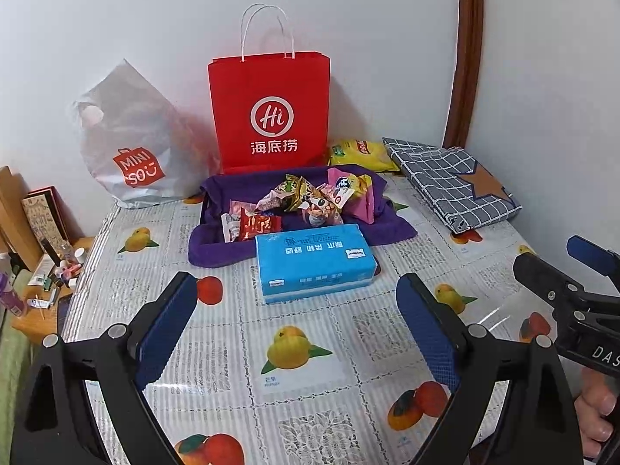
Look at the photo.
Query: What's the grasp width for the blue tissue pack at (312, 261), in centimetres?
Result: I'd put it at 9 cm.
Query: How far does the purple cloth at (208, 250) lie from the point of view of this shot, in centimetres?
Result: The camera is 39 cm from the purple cloth at (208, 250).
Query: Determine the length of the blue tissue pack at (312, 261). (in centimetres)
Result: Estimated 15 cm.
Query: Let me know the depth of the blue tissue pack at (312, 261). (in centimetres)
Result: The blue tissue pack at (312, 261) sits about 34 cm away.
